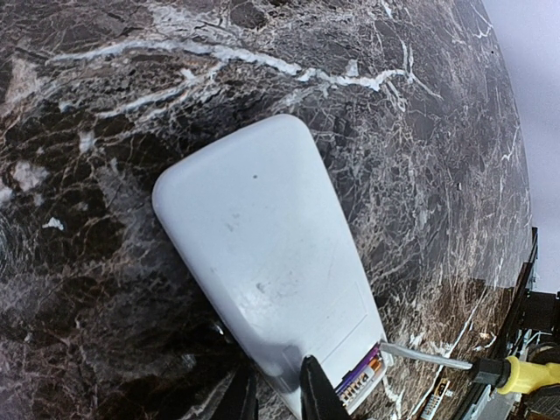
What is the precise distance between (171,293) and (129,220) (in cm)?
2.6

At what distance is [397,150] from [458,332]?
177 millimetres

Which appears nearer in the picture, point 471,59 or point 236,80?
point 236,80

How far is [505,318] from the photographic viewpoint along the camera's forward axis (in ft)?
1.04

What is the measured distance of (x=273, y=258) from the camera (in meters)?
0.09

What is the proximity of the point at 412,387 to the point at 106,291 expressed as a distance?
20.2cm

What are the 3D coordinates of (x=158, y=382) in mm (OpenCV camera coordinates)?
(-38, 58, 84)

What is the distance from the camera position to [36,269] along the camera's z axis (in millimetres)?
66

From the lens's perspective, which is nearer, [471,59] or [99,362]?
[99,362]

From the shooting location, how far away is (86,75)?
7.3cm

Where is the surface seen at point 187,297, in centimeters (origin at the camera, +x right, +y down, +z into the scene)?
(-2.7, 2.8, 9.1)

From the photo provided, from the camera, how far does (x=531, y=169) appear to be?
0.40 meters

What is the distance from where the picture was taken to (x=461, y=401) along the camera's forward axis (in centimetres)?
24.4

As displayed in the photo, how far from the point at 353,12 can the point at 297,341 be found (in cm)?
16.3

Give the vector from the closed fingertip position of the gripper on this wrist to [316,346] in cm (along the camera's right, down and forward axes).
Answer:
(1.3, -0.7, 0.5)

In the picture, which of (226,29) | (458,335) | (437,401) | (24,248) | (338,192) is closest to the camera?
(24,248)

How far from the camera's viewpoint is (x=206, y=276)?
76mm

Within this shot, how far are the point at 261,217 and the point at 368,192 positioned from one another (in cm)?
7.4

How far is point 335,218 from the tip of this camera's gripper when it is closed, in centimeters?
5.5

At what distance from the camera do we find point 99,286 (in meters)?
0.08

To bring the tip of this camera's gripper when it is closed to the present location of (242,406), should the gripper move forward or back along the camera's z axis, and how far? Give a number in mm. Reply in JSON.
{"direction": "back", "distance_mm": 29}

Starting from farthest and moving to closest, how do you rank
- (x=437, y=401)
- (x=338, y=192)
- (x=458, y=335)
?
1. (x=458, y=335)
2. (x=437, y=401)
3. (x=338, y=192)

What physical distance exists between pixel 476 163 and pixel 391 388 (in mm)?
201

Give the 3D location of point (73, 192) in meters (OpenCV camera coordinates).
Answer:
(-0.056, -0.005, 0.073)

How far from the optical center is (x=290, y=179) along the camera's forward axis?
88 mm

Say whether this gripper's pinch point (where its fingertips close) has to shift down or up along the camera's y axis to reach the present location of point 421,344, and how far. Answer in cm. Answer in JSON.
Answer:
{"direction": "down", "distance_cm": 3.6}
